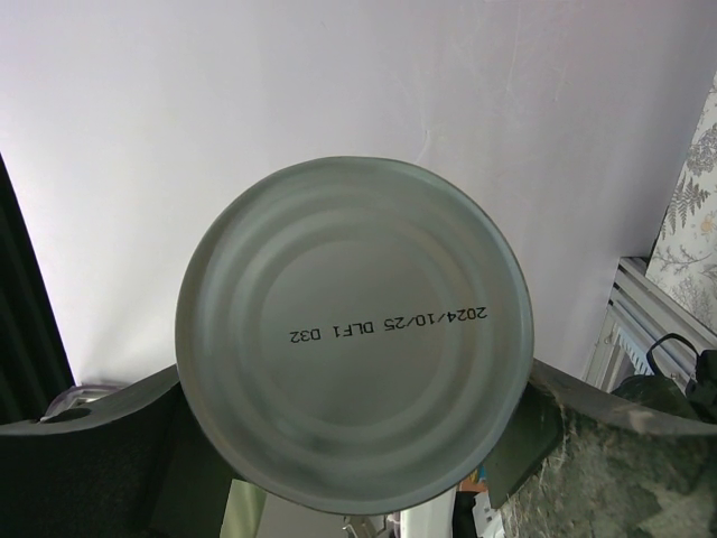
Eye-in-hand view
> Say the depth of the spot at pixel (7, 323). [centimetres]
200.1
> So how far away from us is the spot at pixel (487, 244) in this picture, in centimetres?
8.9
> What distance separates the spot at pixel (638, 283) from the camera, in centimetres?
61.8
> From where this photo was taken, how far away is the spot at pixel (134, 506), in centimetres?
6.7
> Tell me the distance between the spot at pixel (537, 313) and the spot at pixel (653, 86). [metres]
0.354
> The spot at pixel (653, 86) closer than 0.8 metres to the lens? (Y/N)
Y
